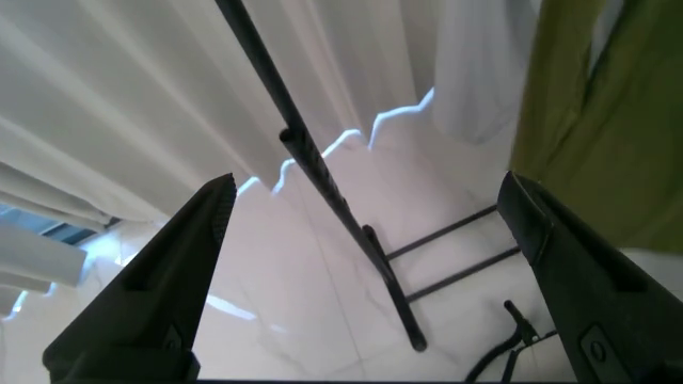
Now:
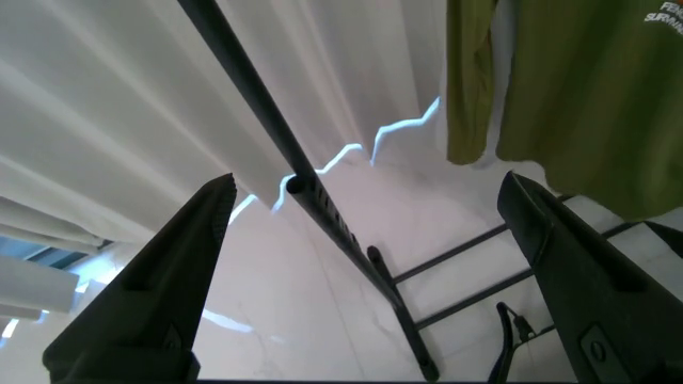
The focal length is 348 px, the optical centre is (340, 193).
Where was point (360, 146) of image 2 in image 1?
[358, 132]
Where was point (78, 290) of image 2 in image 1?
[85, 266]
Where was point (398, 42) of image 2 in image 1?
[395, 28]
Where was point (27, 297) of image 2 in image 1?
[37, 269]
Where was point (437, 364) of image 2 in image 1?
[425, 335]
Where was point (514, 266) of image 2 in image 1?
[503, 244]
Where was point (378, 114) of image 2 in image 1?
[376, 100]
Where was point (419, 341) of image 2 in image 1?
[410, 314]
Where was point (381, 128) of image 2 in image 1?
[379, 115]
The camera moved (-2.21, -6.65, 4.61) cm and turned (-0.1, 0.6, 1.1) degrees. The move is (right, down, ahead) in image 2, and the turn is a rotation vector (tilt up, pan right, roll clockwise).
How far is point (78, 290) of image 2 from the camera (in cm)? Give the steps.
Match in image 1: (85, 266)
Lens distortion: small
Corrected for the turn = (85, 266) rotated by (0.1, -0.6, -1.1) degrees = (81, 271)
Disparity in y = 271 - 290 = -19 px
Pixels from centre = 271 - 193 = 78 px
Depth = (focal length × move down - pixels from centre × move ahead) / disparity = (348 × (-6.65) - 78 × 4.61) / (-19) = (-2314.2 - 359.58) / (-19) = -2673.78 / (-19) = 140.7 cm
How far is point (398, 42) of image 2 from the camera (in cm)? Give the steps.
Match in image 1: (395, 28)
Lens distortion: small
Corrected for the turn = (395, 28) rotated by (0.1, -0.6, -1.1) degrees = (388, 27)
Disparity in y = 27 - 42 = -15 px
Pixels from centre = 27 - 193 = -166 px
Depth = (focal length × move down - pixels from centre × move ahead) / disparity = (348 × (-6.65) - (-166) × 4.61) / (-15) = (-2314.2 - (-765.26)) / (-15) = -1548.94 / (-15) = 103.3 cm
